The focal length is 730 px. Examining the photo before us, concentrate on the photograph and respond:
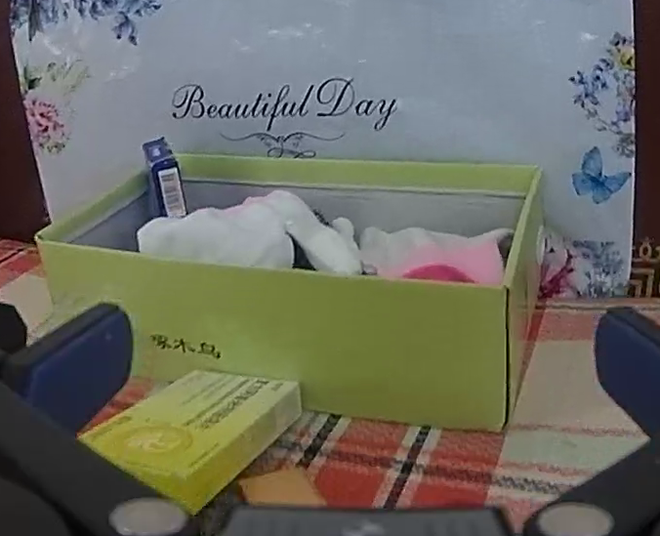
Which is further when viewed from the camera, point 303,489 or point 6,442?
point 303,489

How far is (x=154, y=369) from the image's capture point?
1.412 ft

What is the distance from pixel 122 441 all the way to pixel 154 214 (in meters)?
0.241

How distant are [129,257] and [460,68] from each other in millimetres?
235

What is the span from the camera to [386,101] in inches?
18.56

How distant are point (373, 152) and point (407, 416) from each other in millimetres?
193

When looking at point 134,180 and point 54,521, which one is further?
point 134,180

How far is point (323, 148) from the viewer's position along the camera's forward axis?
0.503 m

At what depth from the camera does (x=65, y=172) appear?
600 millimetres

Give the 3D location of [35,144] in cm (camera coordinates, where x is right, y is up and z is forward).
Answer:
(-26.1, 10.2, 59.9)

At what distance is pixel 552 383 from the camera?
39.5 centimetres

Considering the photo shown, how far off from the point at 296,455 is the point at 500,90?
25.4cm

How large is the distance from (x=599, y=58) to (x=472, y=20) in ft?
0.275

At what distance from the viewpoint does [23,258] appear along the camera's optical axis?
61.6 centimetres

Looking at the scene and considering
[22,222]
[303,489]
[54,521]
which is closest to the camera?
[54,521]

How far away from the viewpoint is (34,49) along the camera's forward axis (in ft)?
1.823

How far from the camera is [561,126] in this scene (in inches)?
17.20

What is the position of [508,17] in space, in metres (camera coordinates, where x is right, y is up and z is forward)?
(0.110, 0.153, 0.419)

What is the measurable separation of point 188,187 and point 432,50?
21.8 cm

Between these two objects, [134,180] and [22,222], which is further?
[22,222]

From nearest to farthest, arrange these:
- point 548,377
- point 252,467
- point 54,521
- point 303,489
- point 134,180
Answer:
point 54,521, point 303,489, point 252,467, point 548,377, point 134,180

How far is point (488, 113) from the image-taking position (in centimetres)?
45.1

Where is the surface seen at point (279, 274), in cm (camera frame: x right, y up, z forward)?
(-2.5, -0.4, 35.9)
